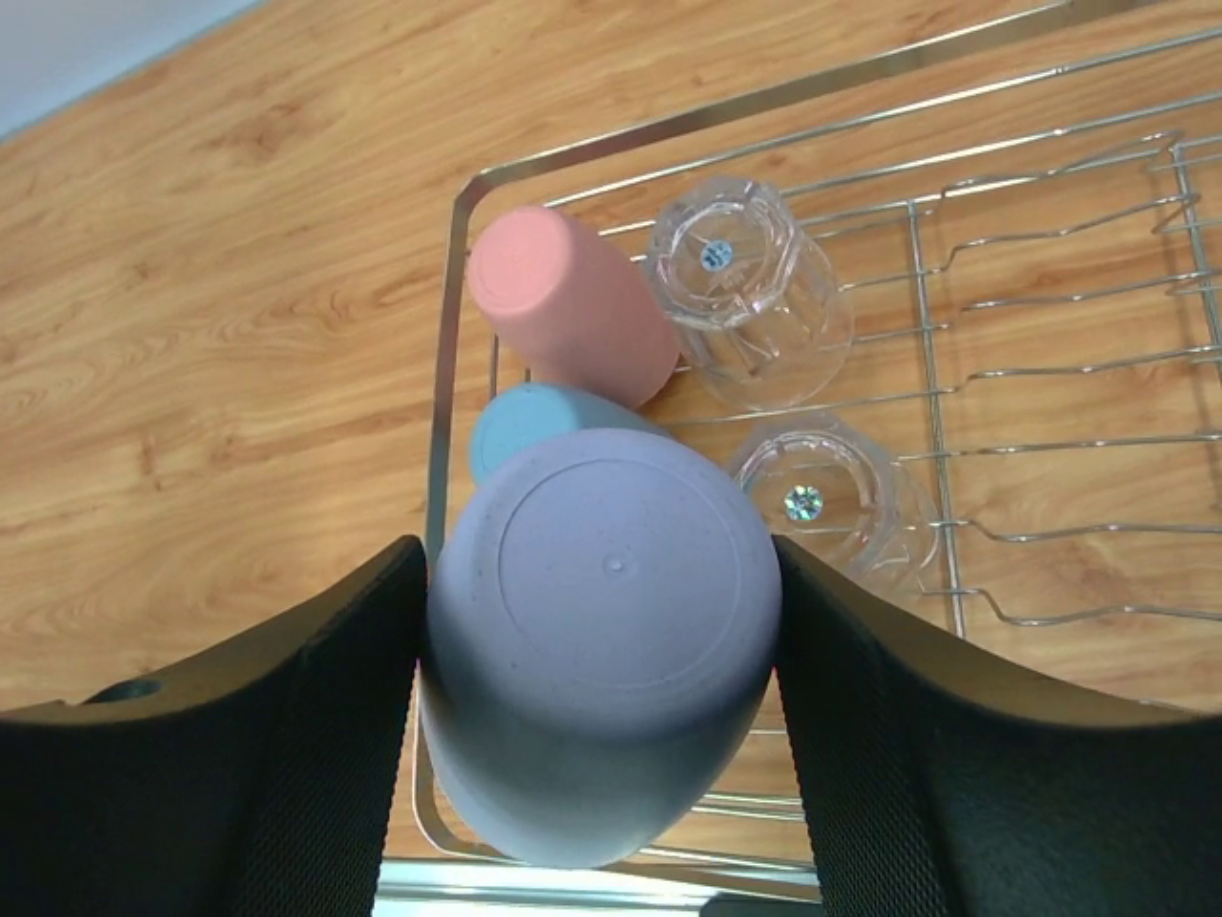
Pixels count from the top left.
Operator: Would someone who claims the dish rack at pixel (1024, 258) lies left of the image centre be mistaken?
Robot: yes
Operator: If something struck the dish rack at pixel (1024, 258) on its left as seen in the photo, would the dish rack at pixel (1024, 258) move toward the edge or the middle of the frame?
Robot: the edge
